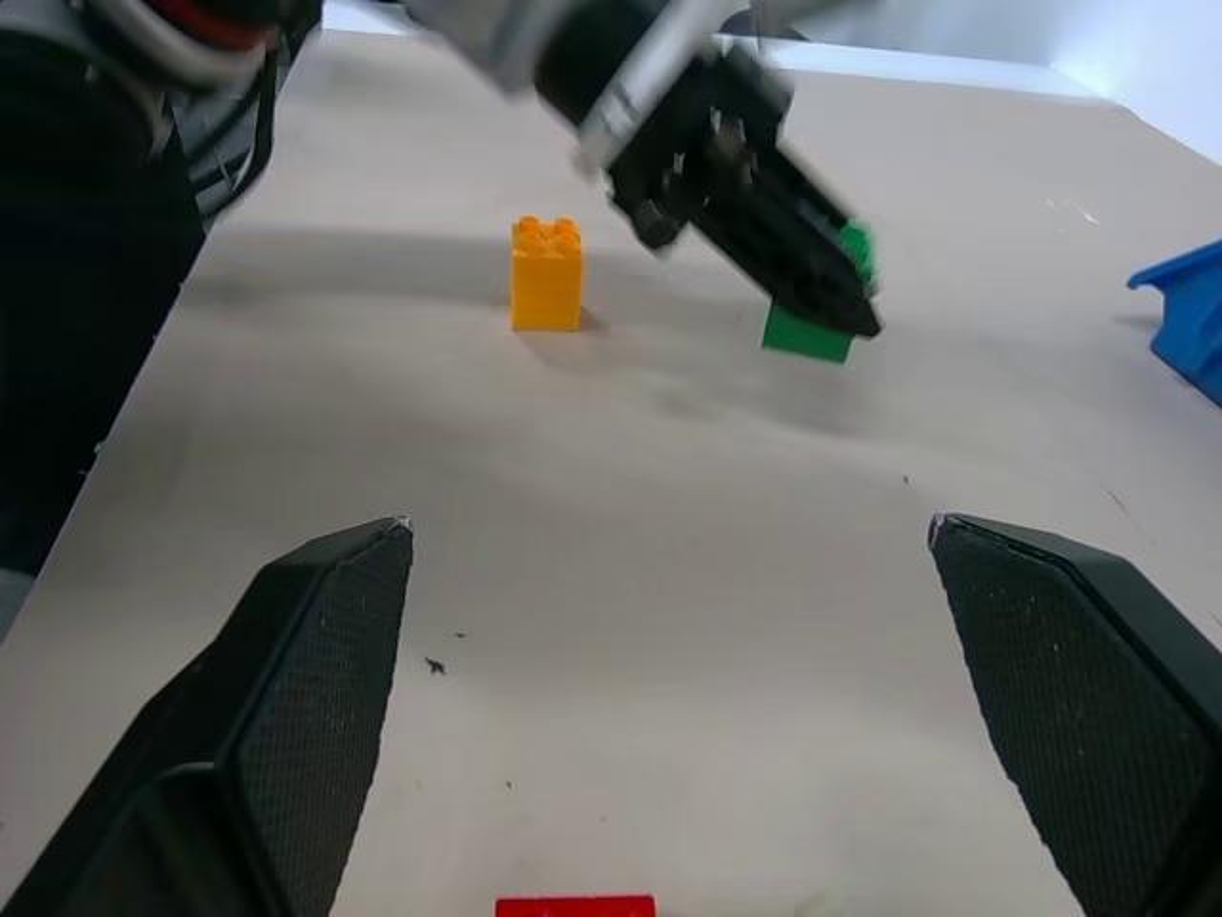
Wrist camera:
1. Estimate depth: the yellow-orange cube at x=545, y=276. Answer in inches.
12.5 inches
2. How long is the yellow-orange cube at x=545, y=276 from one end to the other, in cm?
4.4 centimetres
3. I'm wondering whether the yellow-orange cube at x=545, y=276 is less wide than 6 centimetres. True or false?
true
